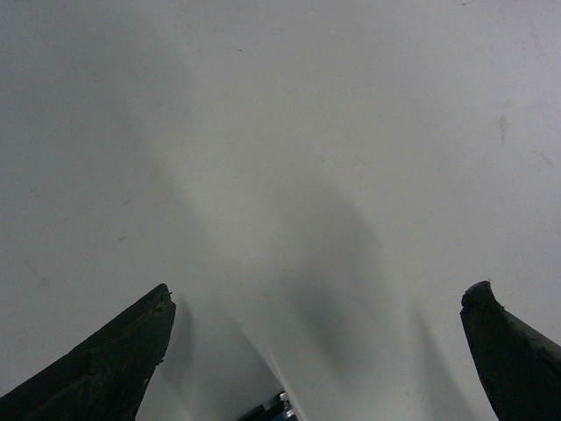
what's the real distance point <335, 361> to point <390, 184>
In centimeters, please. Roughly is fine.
7
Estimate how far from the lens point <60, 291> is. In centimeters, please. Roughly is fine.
12
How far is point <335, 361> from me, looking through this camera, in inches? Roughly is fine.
5
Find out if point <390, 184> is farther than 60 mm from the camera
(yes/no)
Yes.
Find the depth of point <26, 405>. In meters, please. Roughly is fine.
0.06
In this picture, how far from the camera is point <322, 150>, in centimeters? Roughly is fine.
14
